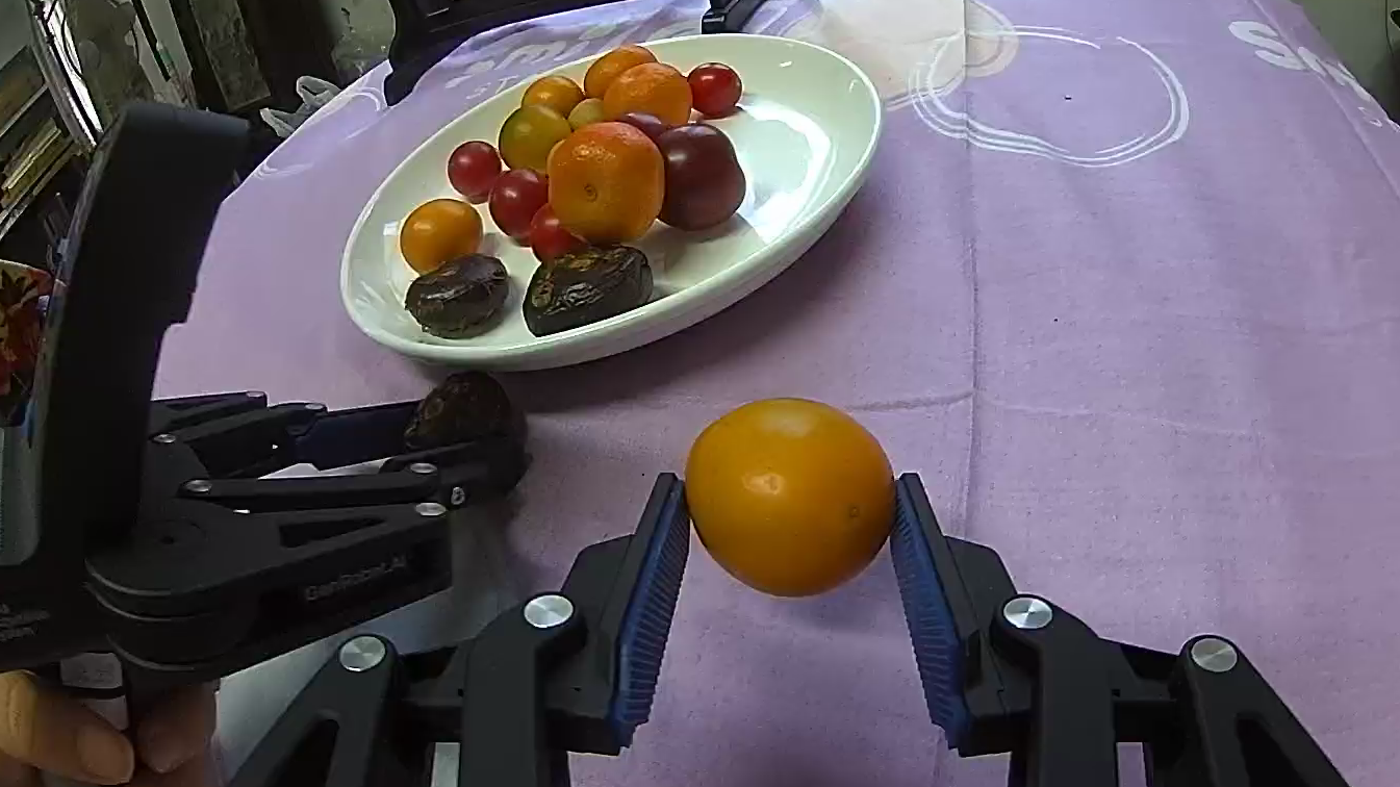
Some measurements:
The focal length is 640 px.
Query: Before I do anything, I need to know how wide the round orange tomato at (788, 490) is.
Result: 37 millimeters, roughly.
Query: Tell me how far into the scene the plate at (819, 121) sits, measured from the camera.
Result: Close to 289 millimeters.
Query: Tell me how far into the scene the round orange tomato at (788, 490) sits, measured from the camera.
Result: Roughly 104 millimeters from the viewpoint.
